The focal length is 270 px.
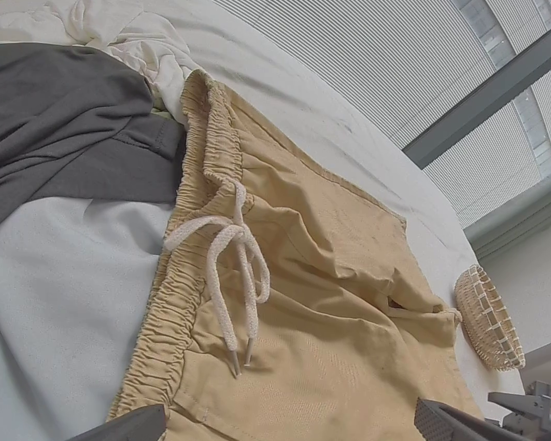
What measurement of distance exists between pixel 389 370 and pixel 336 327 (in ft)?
0.295

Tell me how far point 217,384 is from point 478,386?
51.8 cm

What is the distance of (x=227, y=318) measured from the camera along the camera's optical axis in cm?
16.1

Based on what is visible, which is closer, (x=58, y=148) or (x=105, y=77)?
(x=58, y=148)

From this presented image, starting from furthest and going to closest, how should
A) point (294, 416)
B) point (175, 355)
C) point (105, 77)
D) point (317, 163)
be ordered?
point (317, 163)
point (105, 77)
point (294, 416)
point (175, 355)

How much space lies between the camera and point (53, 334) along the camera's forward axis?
0.323ft

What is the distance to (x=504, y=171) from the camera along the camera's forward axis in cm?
135.1

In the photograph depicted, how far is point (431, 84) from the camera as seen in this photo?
1.185 meters

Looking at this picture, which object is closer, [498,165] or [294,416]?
[294,416]

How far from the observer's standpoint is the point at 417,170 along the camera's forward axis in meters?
1.203

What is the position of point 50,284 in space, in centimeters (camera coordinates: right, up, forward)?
(-11.2, -2.6, 10.7)

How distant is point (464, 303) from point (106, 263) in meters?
0.624

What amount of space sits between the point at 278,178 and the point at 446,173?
156.6 centimetres

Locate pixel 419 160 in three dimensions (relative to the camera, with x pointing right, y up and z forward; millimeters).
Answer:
(769, 346, 1349)

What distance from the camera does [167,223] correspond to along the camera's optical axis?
0.181 metres

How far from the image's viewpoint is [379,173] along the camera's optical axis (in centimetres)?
64.9

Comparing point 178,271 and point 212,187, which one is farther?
point 212,187

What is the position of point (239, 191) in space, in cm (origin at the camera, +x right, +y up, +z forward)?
(-2.4, 1.9, 17.7)

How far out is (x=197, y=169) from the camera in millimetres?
205

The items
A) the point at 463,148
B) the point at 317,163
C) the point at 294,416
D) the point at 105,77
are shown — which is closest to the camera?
the point at 294,416

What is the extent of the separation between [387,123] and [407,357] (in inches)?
53.39

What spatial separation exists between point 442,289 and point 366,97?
41.80 inches

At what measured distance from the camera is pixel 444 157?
1336mm
